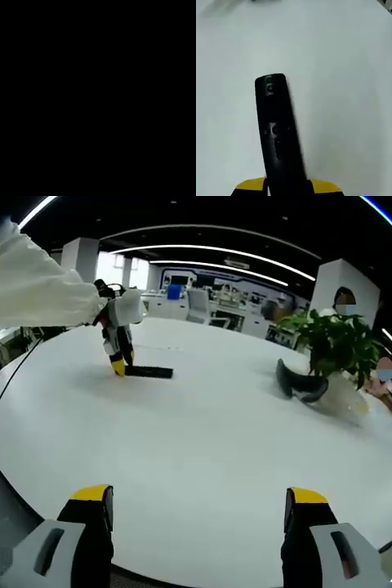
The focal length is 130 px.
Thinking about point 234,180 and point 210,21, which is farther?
point 210,21

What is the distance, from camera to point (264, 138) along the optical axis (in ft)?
0.365

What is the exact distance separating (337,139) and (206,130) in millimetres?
169

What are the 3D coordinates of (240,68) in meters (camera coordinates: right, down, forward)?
(-0.080, -0.046, 0.175)

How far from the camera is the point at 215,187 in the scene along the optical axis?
106 mm

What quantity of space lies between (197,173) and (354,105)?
0.764ft

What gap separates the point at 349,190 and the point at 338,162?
0.040 m

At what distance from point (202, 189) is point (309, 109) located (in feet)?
0.600

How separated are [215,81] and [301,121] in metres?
0.142

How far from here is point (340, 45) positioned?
0.649 feet

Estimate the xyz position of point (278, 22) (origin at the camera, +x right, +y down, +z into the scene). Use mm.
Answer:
(-29, -155, 225)

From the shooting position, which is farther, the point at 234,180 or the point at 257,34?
the point at 257,34

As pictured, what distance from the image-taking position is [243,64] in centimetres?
17.9

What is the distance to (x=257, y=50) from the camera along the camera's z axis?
0.625 ft

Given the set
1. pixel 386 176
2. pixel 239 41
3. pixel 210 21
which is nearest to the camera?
pixel 386 176

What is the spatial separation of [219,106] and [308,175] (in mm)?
143

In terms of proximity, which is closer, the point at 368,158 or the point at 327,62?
the point at 368,158

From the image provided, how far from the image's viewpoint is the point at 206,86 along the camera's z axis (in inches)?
6.47

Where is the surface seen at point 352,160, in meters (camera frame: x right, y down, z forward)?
(0.070, 0.071, 0.125)

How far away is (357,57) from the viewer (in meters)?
0.188

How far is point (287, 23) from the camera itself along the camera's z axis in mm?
222

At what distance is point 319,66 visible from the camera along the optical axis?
0.176 metres

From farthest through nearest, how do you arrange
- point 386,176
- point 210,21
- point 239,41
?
point 210,21
point 239,41
point 386,176
